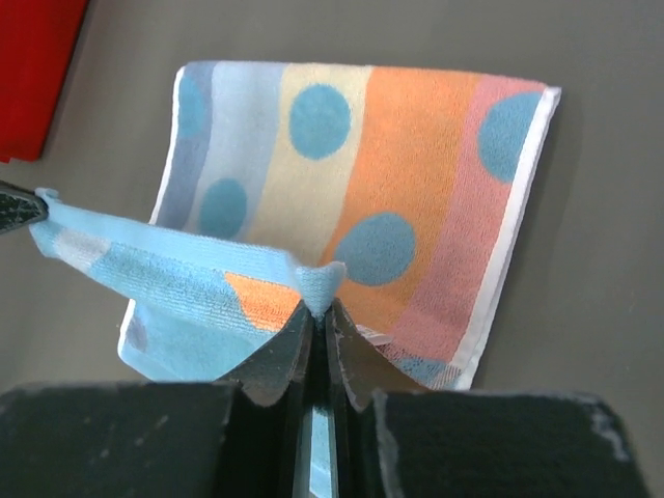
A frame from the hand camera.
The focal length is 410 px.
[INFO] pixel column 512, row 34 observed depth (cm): 21.1
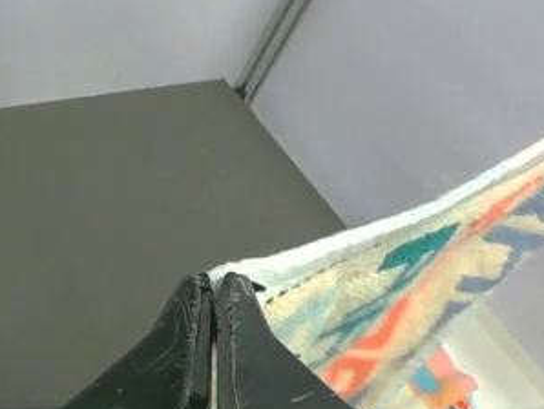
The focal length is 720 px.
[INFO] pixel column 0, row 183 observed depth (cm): 78.7
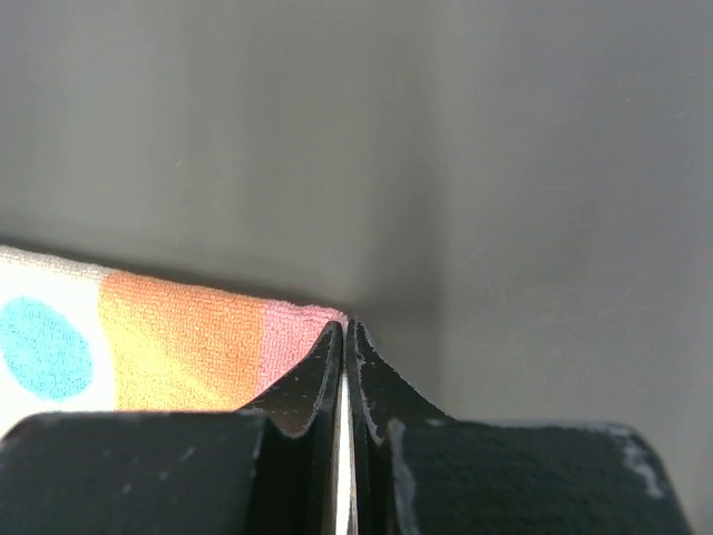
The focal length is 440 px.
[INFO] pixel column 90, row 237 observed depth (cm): 16.7
